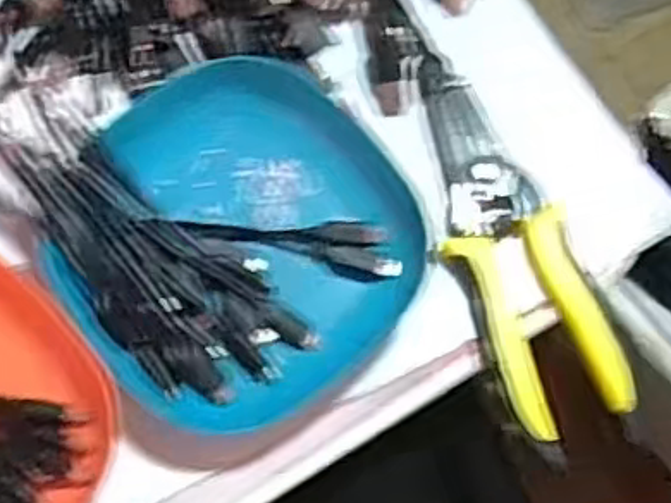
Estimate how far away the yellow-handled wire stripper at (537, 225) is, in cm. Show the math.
Opposite edges: (444, 60), (602, 401)
Actual span ≈ 16.0 cm
Span in the image = √((602 − 444)² + (401 − 60)²) = 376 px
Focal length ≈ 970 px
Distance from the camera = focal length × actual span ÷ span in the image = 970 × 16.0 ÷ 376 = 41.3 cm
